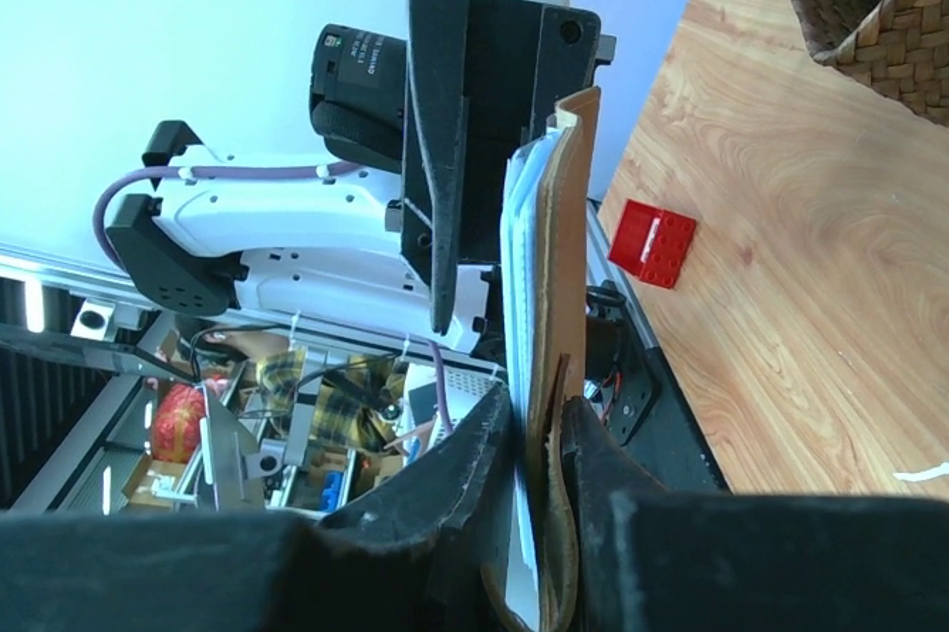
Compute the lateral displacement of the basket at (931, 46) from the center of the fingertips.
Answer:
right: 0.163 meters
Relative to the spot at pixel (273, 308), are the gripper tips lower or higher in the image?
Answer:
lower
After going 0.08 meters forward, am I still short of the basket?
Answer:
yes
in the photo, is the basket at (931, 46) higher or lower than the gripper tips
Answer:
higher
